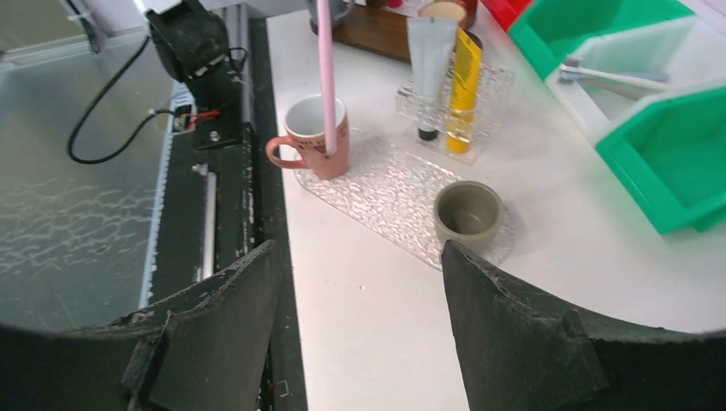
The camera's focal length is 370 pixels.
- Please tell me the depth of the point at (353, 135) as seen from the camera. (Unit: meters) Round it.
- About 0.51 m.
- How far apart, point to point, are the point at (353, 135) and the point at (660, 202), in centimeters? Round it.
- Roughly 35 cm in a straight line.
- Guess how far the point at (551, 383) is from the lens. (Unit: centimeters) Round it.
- About 6 cm.
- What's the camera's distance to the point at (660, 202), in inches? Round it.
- The depth is 14 in.
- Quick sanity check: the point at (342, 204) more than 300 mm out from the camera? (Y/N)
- Y
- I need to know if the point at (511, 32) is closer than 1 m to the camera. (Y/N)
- Y
